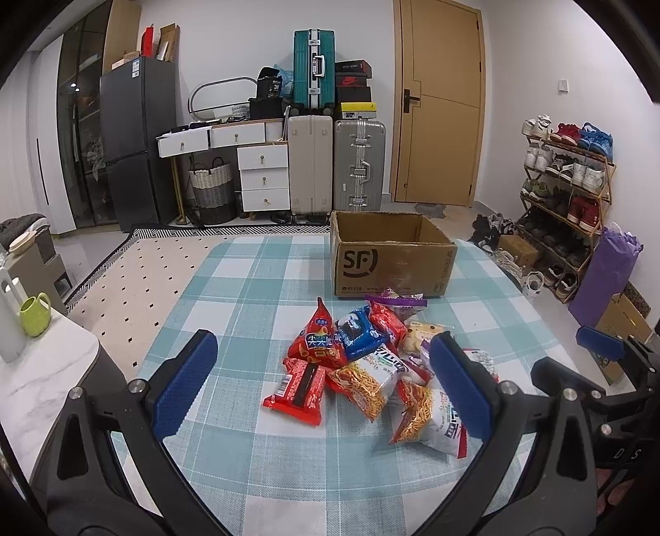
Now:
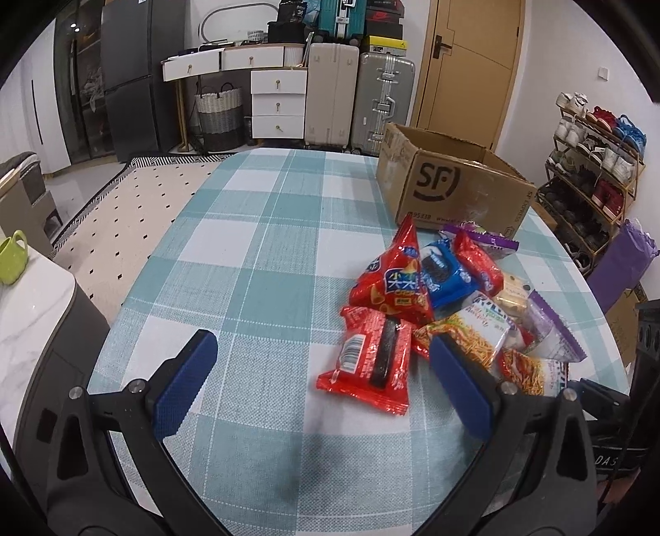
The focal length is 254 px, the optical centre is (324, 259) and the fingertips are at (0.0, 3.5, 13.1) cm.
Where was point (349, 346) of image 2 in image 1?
[282, 381]
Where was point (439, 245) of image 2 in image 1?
[357, 312]
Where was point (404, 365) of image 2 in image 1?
[317, 393]
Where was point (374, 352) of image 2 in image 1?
[296, 385]
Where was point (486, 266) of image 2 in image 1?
[391, 324]
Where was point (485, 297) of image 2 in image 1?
[383, 348]
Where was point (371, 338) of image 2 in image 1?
[295, 376]
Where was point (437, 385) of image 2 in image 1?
[352, 409]
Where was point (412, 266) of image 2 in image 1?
[323, 331]
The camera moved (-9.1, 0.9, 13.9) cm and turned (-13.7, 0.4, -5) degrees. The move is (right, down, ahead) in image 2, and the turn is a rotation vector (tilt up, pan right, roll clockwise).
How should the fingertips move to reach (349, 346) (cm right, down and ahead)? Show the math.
Same point in image 1: (282, 381)
Lens distortion: too large to triangulate
Depth ≈ 20.2 cm
Right of the camera ≈ 2.1 cm
Down from the camera ≈ 7.2 cm
Offset = (right, down, depth) - fingertips = (2.1, 7.2, 20.2) - (0.0, 3.5, 13.1) = (2.1, 3.7, 7.1) cm
Is that point where the fingertips would close? no
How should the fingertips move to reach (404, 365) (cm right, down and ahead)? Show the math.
Same point in image 1: (317, 393)
Lens distortion: too large to triangulate
Depth ≈ 19.1 cm
Right of the camera ≈ 6.7 cm
Down from the camera ≈ 8.8 cm
Offset = (right, down, depth) - fingertips = (6.7, 8.8, 19.1) - (0.0, 3.5, 13.1) = (6.7, 5.3, 6.0) cm
Is that point where the fingertips would close? no
